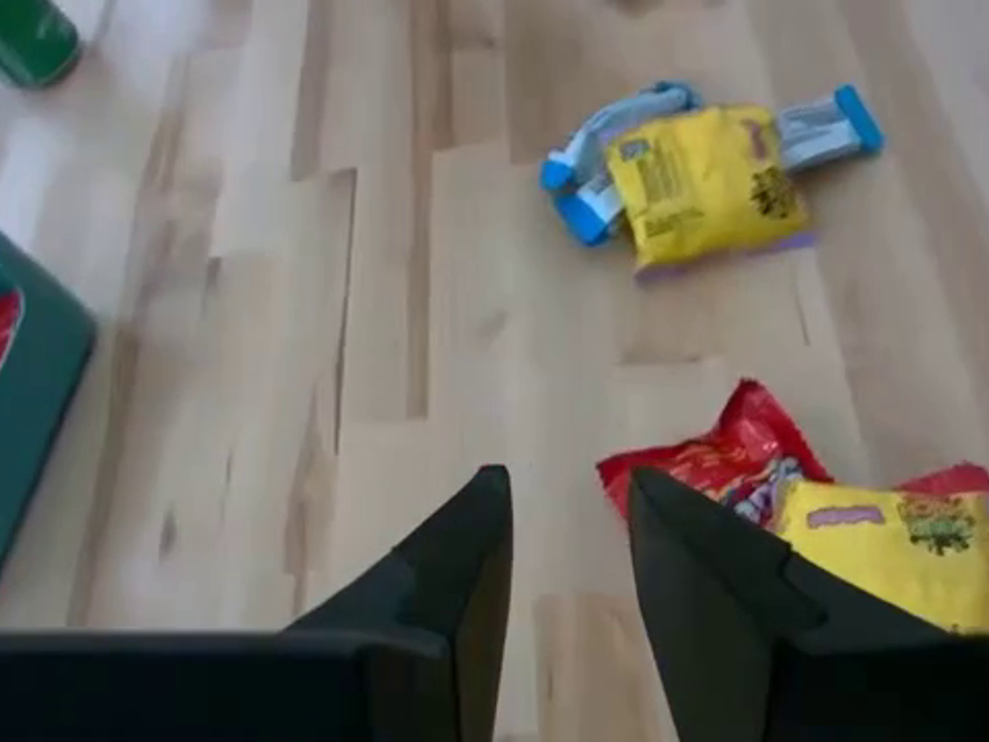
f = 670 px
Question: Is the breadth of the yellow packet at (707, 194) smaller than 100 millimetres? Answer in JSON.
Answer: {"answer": true}

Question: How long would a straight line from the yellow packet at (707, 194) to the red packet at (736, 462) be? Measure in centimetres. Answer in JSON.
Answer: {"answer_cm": 11.5}

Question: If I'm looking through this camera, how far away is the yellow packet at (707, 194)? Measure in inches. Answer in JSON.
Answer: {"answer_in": 11.2}

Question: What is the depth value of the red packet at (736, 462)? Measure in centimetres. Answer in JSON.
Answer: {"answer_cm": 24.8}

